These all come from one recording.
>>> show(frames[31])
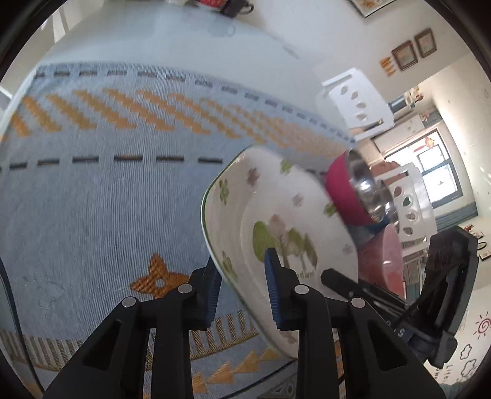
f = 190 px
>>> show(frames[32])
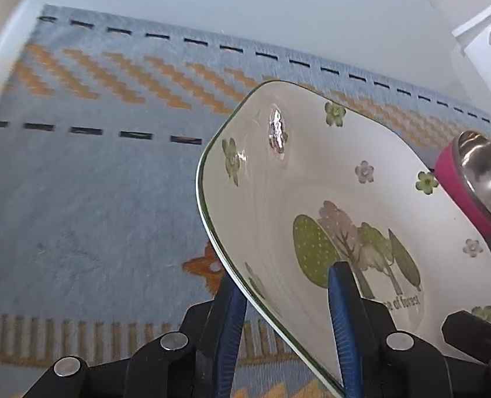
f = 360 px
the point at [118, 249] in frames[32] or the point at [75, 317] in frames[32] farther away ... The point at [118, 249] in frames[32].
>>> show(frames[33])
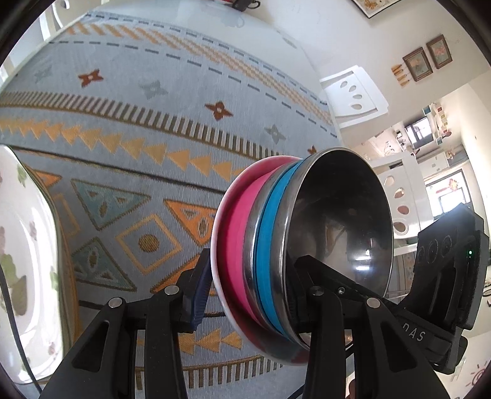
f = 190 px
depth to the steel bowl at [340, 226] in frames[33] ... 14cm.
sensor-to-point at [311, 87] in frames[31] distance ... 45cm.
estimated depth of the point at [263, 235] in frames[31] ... 16cm.
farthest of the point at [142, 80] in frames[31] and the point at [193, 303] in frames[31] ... The point at [142, 80] in frames[31].
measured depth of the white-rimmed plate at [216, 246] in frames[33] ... 10cm.
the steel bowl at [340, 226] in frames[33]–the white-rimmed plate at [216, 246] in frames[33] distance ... 10cm.
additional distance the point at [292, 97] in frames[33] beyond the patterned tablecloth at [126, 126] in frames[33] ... 22cm.
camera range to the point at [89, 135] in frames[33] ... 15cm.
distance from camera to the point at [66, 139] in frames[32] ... 24cm.
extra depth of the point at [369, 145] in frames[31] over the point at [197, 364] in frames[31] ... 370cm.
